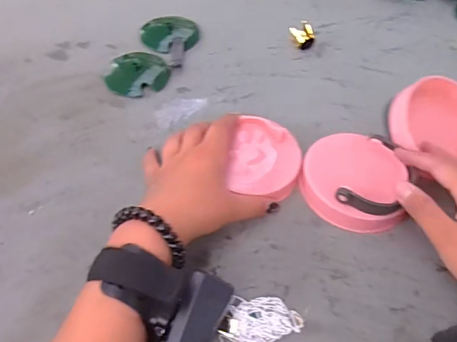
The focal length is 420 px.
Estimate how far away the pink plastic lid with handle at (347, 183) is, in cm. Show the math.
Edge pixels: (299, 179), (409, 179)
Actual size ≈ 9.7 cm
Apparent size = 409 - 299 = 110 px
Depth = focal length * actual size / apparent size = 420 * 9.7 / 110 = 37.0 cm
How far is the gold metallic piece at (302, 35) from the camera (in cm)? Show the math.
Edge pixels: (300, 22), (312, 45)
Actual size ≈ 3.2 cm
Apparent size = sqrt((312 - 300)^2 + (45 - 22)^2) = 26 px
Depth = focal length * actual size / apparent size = 420 * 3.2 / 26 = 51.7 cm
